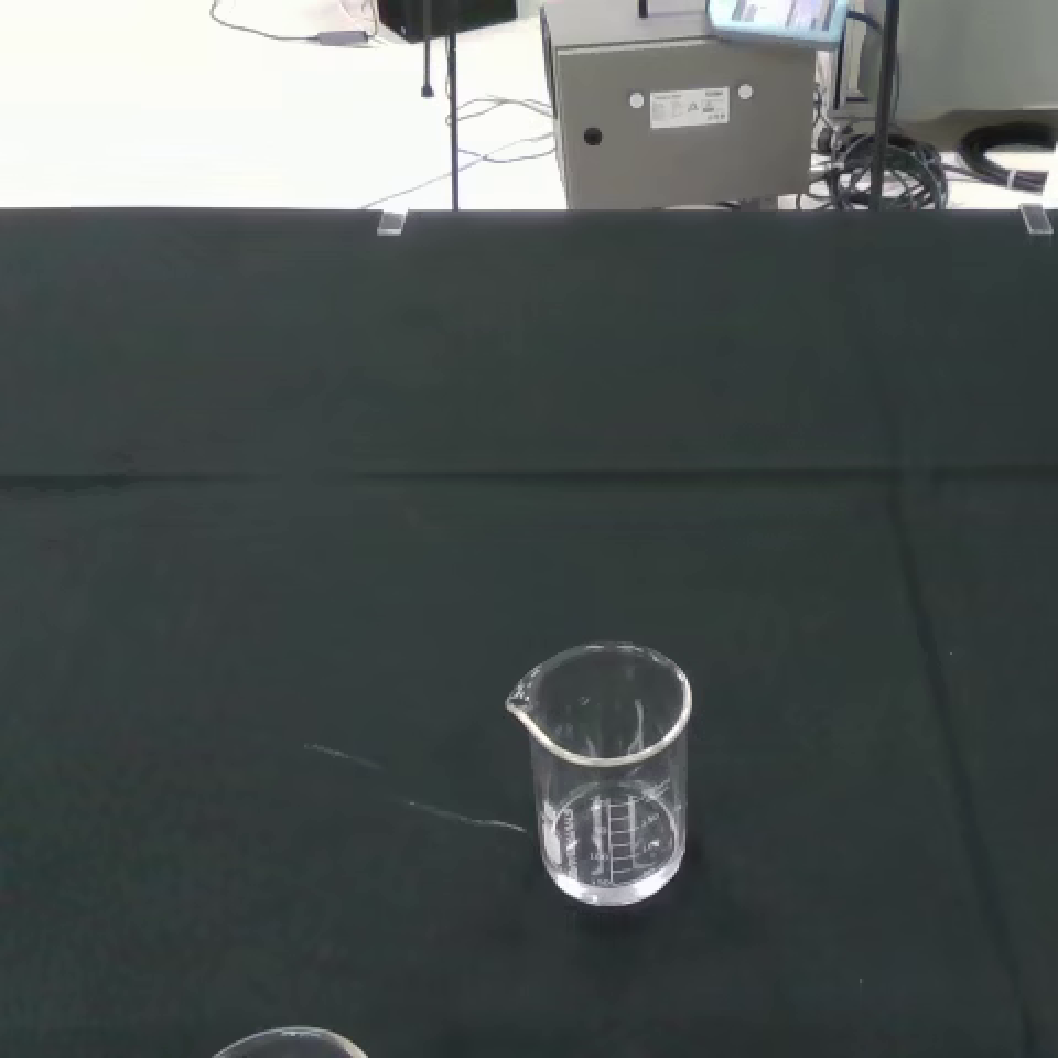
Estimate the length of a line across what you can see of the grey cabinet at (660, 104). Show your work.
Actual size ≈ 43.1 cm
Edge pixels: (554, 104), (812, 104)
Size in the image = 812 − 554 = 258 px
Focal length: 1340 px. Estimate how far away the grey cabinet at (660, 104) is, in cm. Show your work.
Depth = focal length × actual size ÷ size in the image = 1340 × 43.1 ÷ 258 = 223.9 cm
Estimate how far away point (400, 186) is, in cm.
251.0
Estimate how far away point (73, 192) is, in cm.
245.8
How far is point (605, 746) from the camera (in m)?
0.579
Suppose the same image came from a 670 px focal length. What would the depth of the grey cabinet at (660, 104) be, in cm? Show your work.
Depth = focal length × actual size ÷ size in the image = 670 × 43.1 ÷ 258 = 111.9 cm
